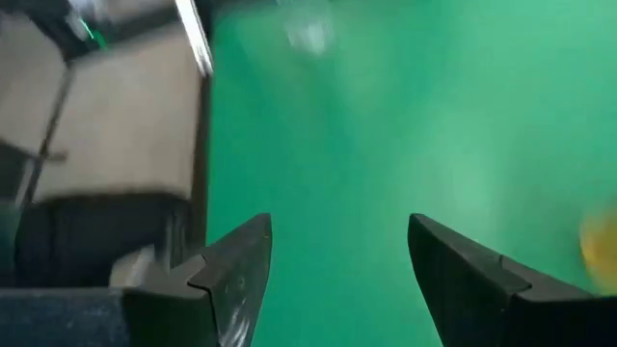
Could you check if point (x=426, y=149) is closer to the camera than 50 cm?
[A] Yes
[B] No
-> A
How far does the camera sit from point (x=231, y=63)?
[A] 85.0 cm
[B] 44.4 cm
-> B
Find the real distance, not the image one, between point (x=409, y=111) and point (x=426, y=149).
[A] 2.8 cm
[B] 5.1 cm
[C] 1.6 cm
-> B
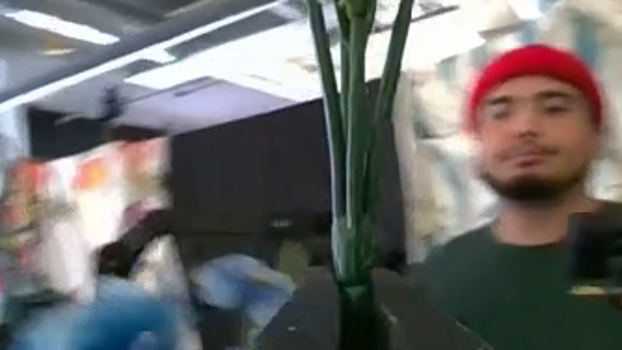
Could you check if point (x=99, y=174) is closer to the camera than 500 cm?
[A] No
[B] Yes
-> B
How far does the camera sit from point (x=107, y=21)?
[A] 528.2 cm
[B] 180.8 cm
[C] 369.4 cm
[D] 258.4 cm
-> C
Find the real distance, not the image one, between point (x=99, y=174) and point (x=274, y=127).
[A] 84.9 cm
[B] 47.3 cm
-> A
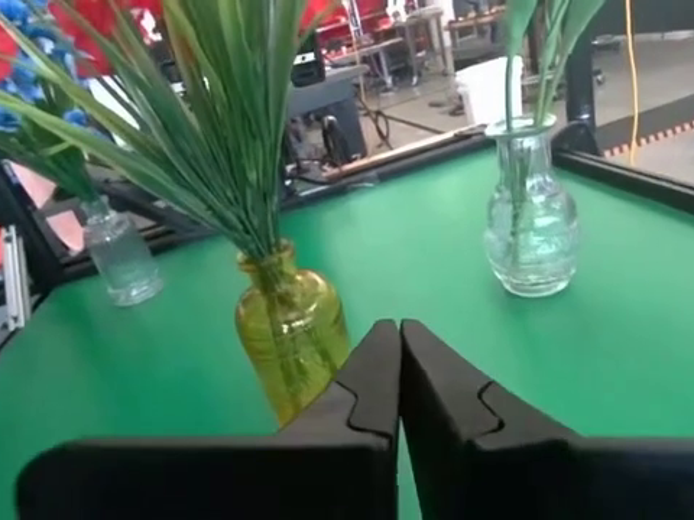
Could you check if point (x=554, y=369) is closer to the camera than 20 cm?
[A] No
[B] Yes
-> A
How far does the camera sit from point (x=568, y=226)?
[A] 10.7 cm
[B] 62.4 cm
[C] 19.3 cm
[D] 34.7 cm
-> D
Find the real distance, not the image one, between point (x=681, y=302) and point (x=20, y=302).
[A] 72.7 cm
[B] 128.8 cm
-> A
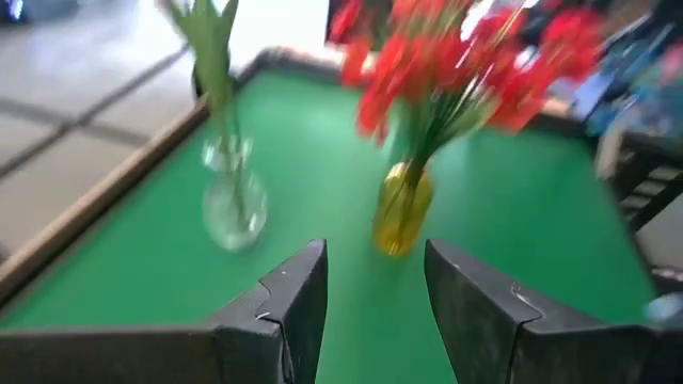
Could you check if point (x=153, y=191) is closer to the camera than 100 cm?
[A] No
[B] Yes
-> B
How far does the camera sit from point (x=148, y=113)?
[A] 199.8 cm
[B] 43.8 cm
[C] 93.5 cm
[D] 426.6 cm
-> A
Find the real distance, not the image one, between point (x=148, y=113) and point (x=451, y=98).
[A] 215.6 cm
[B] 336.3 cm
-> A
